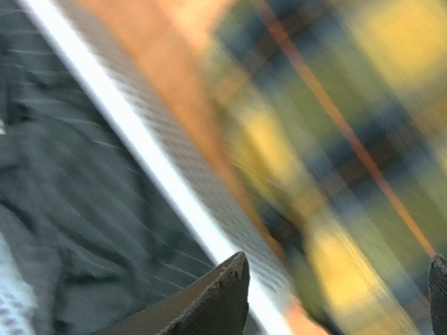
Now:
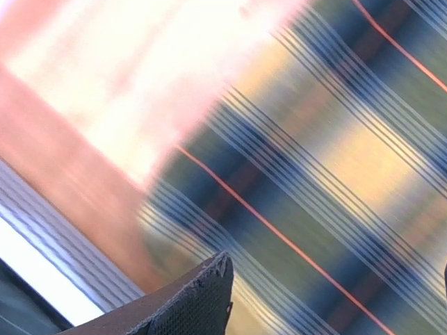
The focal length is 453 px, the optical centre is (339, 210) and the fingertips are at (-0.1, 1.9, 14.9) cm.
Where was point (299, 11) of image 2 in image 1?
out of view
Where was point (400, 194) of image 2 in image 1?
[433, 70]
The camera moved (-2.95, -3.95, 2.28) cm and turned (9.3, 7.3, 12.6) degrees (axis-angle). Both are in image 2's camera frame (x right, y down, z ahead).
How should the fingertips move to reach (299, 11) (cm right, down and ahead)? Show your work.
In image 1: out of view, so can't triangulate
Depth ≈ 28.4 cm
Right of the camera = (x - centre x) × depth / focal length = (299 - 339) × 28.4 / 453 = -2.5 cm
Down from the camera = (y - centre y) × depth / focal length = (11 - 210) × 28.4 / 453 = -12.5 cm
Offset = (right, down, depth) - fingertips = (-2.5, -12.5, 28.4) - (-0.1, 1.9, 14.9) = (-2.4, -14.4, 13.5) cm
Would the fingertips close on that exact spot? no
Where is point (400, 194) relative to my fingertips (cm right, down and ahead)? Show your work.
In image 1: (433, 70)
Lens distortion: small
Without the rotation = (433, 70) rotated by (-9.3, -7.3, -12.6) degrees = (349, 138)
Disparity in y = 138 - 194 = -56 px
Pixels from centre = 138 - 210 = -72 px
Depth = (focal length × move down - pixels from centre × move ahead) / disparity = (453 × (-3.95) - (-72) × 2.28) / (-56) = (-1789.35 - (-164.16)) / (-56) = -1625.19 / (-56) = 29.0 cm
Right of the camera = (x - centre x) × depth / focal length = (400 - 339) × 29.0 / 453 = 3.9 cm
Down from the camera = (y - centre y) × depth / focal length = (194 - 210) × 29.0 / 453 = -1.0 cm
Offset = (right, down, depth) - fingertips = (3.9, -1.0, 29.0) - (-0.1, 1.9, 14.9) = (4.0, -2.9, 14.1) cm
Would the fingertips close on that exact spot? no
